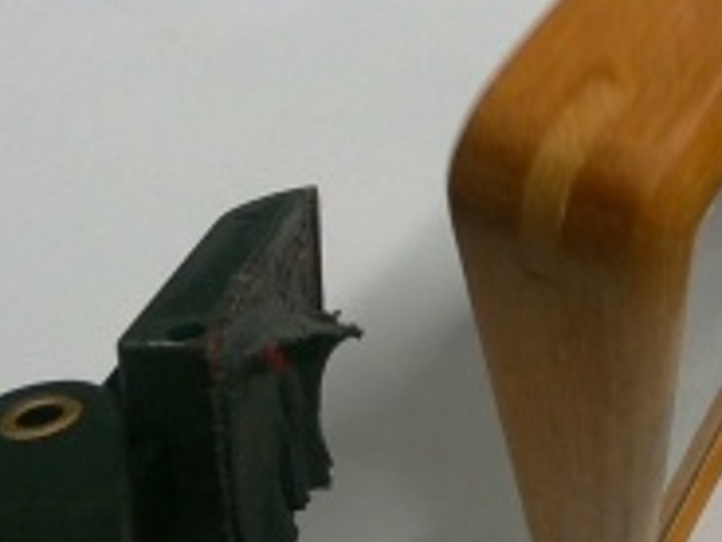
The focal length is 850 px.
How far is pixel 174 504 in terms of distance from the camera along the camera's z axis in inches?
3.07

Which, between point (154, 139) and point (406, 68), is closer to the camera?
point (154, 139)

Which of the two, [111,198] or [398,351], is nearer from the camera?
[398,351]

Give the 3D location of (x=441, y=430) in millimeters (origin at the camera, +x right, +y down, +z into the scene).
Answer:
(23, 44, 239)

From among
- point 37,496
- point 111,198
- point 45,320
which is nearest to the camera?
point 37,496

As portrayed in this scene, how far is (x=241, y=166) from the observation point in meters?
0.31

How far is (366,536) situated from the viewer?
21.6 cm

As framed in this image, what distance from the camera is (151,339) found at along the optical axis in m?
0.07

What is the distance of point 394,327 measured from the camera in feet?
0.86

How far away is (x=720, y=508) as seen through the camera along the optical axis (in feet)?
0.74

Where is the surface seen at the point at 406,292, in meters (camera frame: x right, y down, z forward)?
(0.015, 0.007, 0.272)

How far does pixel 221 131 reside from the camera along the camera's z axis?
31.8cm

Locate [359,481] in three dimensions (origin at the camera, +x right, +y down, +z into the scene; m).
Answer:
(0.001, 0.054, 0.226)

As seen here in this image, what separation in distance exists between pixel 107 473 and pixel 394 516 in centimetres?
16.6

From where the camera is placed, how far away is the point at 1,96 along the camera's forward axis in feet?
1.05

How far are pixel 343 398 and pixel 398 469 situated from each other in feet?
0.09

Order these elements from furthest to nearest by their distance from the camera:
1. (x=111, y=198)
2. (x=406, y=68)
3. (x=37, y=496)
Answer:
1. (x=406, y=68)
2. (x=111, y=198)
3. (x=37, y=496)

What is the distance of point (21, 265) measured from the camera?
266 mm

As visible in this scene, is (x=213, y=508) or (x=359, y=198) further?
(x=359, y=198)

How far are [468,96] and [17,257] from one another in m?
0.18

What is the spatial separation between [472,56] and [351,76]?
59 millimetres

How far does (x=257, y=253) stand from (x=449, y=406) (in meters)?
0.17
